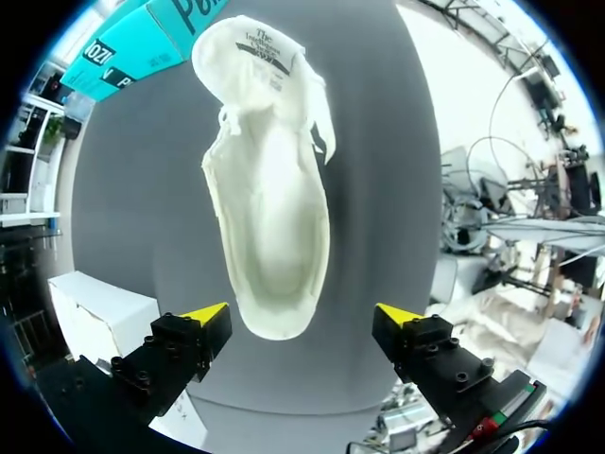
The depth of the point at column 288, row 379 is 233 mm.
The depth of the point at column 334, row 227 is 220 mm.
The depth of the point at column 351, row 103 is 211 mm.
